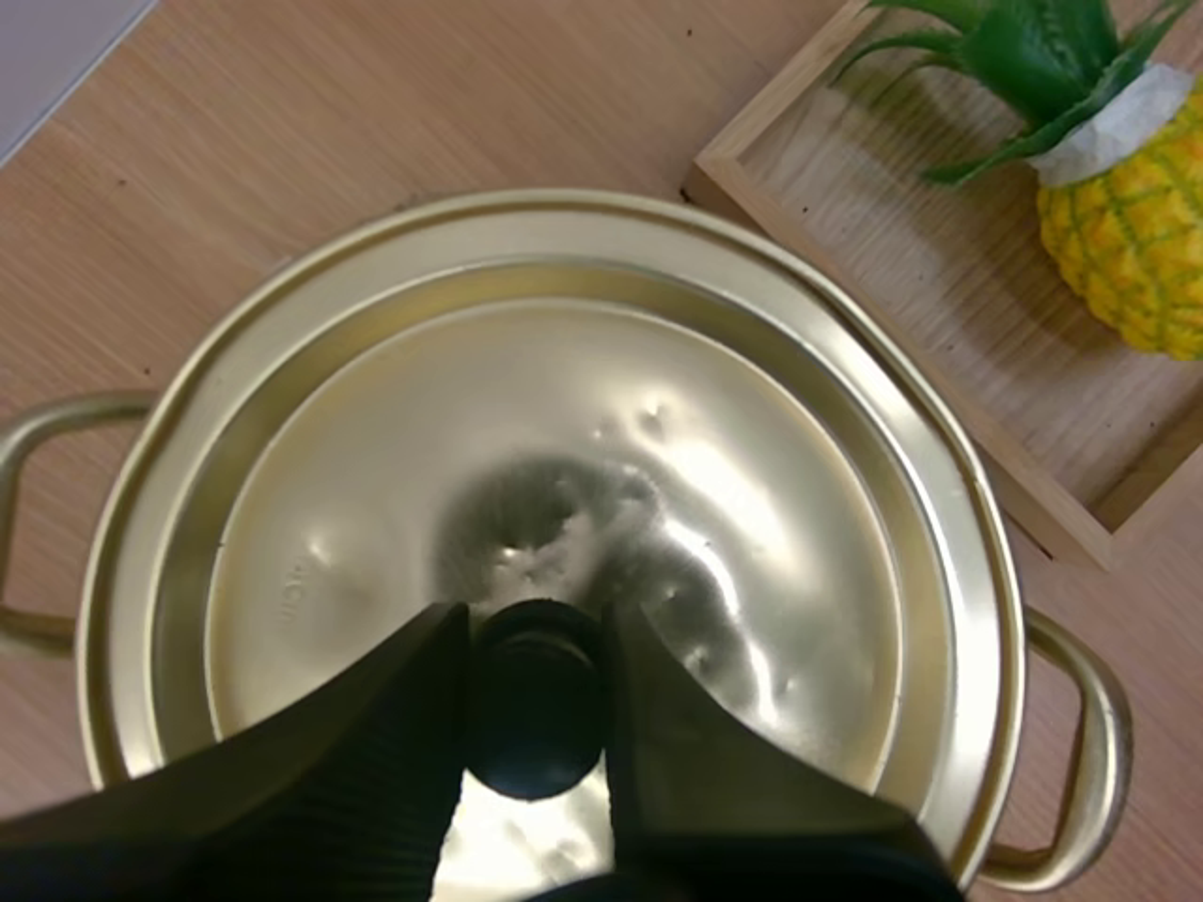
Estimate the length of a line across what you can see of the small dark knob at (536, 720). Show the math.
True span ≈ 3.1 cm
Edge pixels: (536, 600), (536, 799)
Apparent span = 799 − 600 = 199 px
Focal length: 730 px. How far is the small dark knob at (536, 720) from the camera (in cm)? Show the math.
Distance = focal length × true span ÷ apparent span = 730 × 3.1 ÷ 199 = 11.4 cm
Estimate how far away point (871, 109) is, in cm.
20.8
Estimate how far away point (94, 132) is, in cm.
20.9
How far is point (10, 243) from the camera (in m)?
0.209
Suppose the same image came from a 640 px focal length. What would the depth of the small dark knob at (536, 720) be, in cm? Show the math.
Distance = focal length × true span ÷ apparent span = 640 × 3.1 ÷ 199 = 10.0 cm
